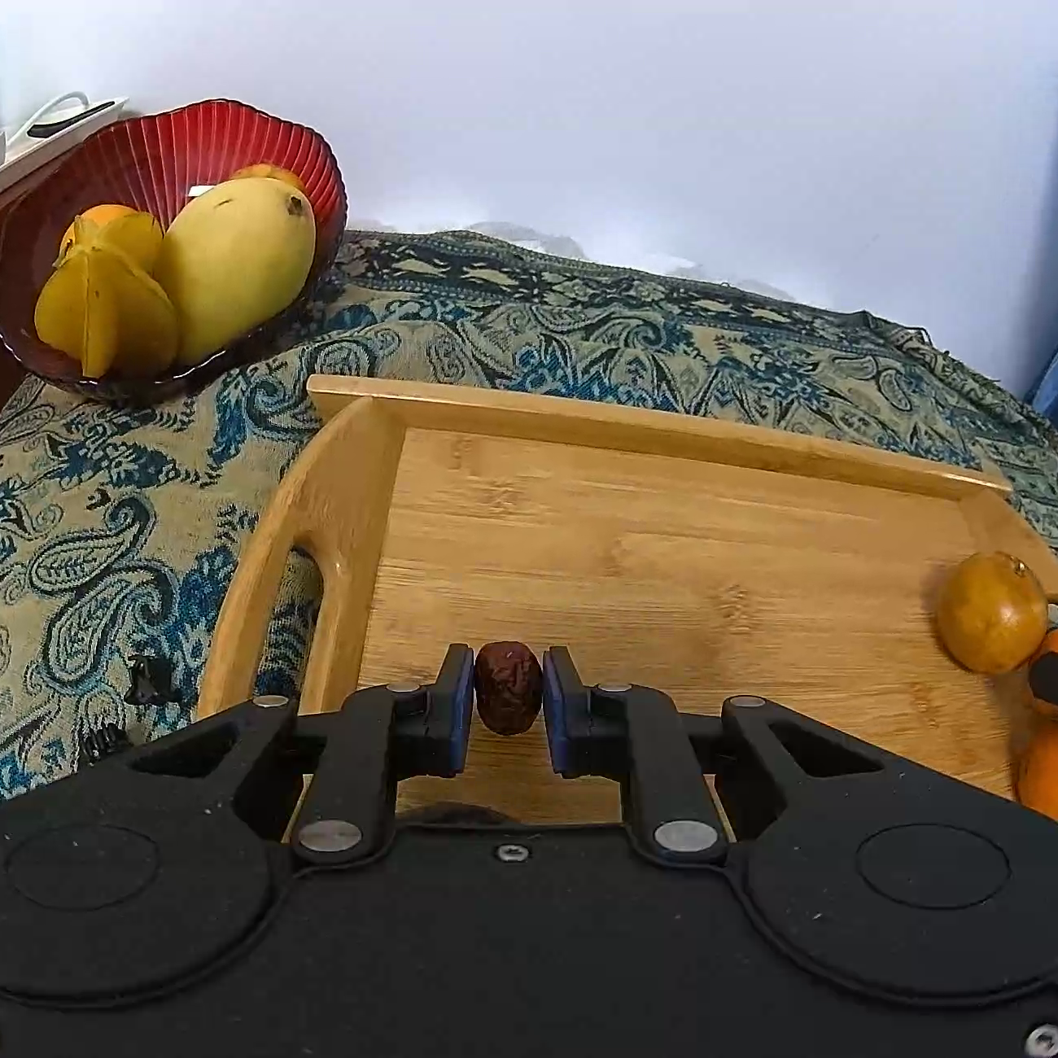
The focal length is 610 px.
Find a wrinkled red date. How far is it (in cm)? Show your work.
Position in the image: (507, 686)
Edge pixels: (509, 640), (509, 736)
Span in pixels = 736 − 640 = 96 px
Real span ≈ 2.4 cm
Depth = focal length × real span / span in pixels = 610 × 2.4 / 96 = 15.2 cm
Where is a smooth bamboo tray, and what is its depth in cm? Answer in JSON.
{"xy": [677, 521], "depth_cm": 24.0}
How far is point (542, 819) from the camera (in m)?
0.161
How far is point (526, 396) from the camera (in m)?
0.251
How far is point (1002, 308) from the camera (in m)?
0.485
